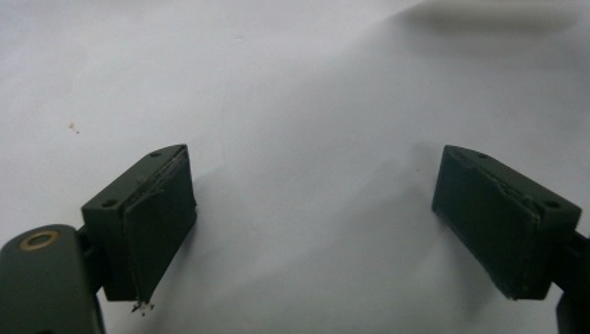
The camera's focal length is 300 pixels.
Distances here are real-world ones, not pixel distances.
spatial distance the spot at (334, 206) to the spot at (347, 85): 5.3 centimetres.
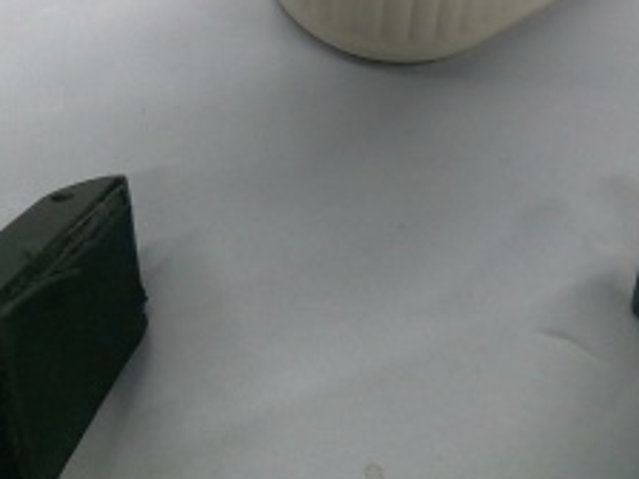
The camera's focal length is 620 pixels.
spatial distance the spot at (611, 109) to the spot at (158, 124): 8.7 centimetres.
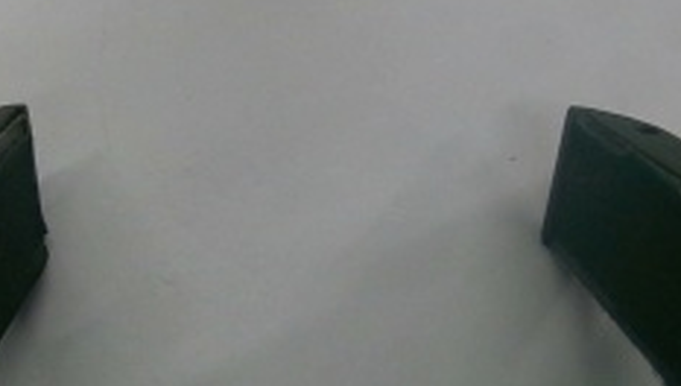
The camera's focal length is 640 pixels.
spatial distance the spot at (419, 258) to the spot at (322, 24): 4.7 centimetres.
